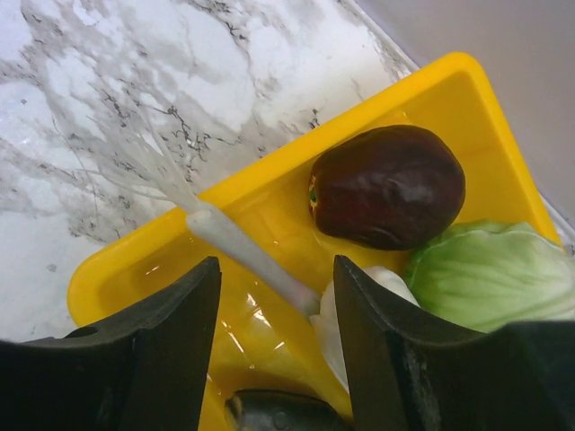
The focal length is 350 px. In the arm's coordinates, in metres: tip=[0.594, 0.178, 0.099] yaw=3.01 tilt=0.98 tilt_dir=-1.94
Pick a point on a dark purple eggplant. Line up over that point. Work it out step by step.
Dark purple eggplant: at (388, 189)
Going straight down, the gripper lands at: (267, 262)
Gap right in the image ~ 0.063 m
Gap up in the image ~ 0.036 m
Image right, in the arm's axes = (cos(yaw), sin(yaw)) = (cos(3.01), sin(3.01)) = (-0.991, 0.131)
Image up, in the arm's axes = (-sin(yaw), cos(yaw)) = (-0.131, -0.991)
Move = gap right * image right + gap up * image up = 0.063 * (-0.991, 0.131) + 0.036 * (-0.131, -0.991) = (-0.067, -0.027) m
New position = tip + move = (0.594, 0.178) + (-0.067, -0.027) = (0.527, 0.151) m
Distance to move = sqrt((-0.067)**2 + (-0.027)**2) = 0.072 m
Lined up before moving (within 0.02 m)? 0.072 >= 0.02, so no
